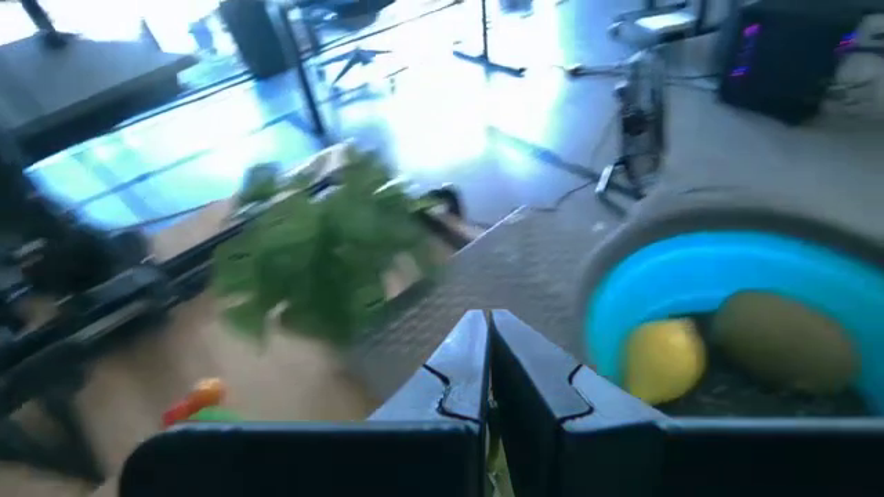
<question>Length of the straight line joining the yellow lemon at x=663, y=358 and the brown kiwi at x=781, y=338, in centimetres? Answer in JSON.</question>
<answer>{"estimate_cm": 6.5}</answer>
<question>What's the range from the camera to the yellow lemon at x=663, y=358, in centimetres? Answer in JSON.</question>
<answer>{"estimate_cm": 25.0}</answer>
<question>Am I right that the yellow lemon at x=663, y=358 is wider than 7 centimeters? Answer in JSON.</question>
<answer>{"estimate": false}</answer>
